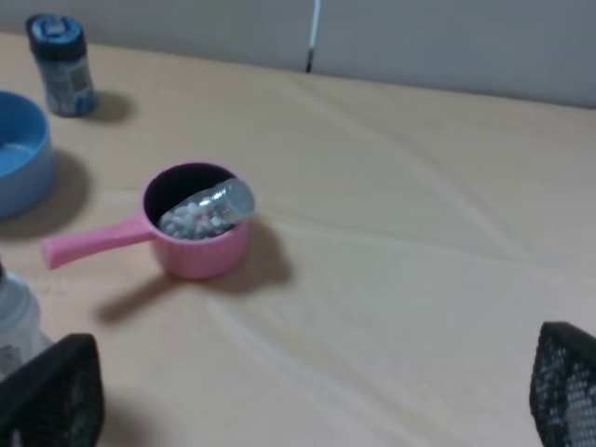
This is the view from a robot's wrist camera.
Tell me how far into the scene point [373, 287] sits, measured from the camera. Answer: 47.3 centimeters
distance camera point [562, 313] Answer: 47.5 centimeters
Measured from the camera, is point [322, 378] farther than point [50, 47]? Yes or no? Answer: no
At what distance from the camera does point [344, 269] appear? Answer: 48.2 centimeters
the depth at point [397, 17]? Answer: 60.6 centimeters
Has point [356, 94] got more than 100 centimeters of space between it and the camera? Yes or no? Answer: no
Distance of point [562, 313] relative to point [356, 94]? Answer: 31.7 centimeters
